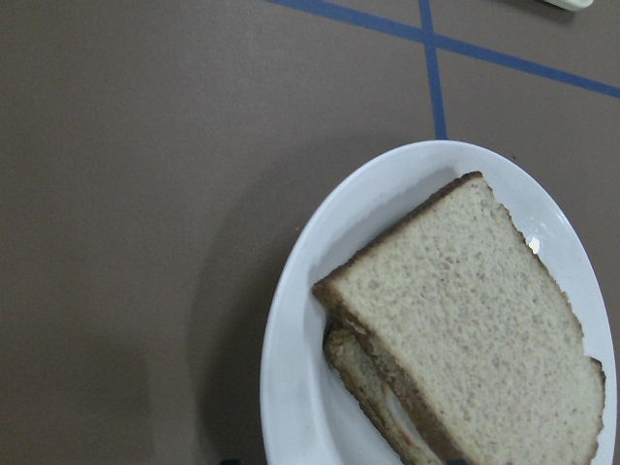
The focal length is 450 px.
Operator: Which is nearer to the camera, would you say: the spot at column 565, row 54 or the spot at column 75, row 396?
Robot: The spot at column 75, row 396
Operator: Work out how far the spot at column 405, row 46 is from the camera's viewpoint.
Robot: 27.6 cm
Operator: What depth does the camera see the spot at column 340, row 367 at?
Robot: 19.7 cm
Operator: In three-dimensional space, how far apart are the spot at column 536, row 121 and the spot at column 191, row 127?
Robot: 25.5 cm
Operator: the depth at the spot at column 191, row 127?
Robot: 20.3 cm
